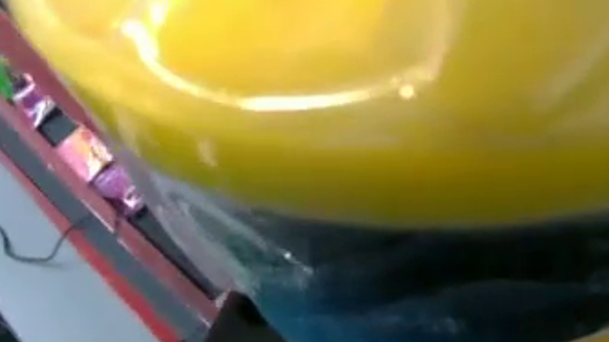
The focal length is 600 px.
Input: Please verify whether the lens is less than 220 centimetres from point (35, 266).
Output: Yes.
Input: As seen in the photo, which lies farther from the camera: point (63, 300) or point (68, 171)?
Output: Point (63, 300).
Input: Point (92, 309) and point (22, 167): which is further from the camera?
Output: Point (22, 167).
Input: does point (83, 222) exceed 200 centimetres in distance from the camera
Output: No.
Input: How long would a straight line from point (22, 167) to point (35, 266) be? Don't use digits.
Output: Twenty-eight centimetres.
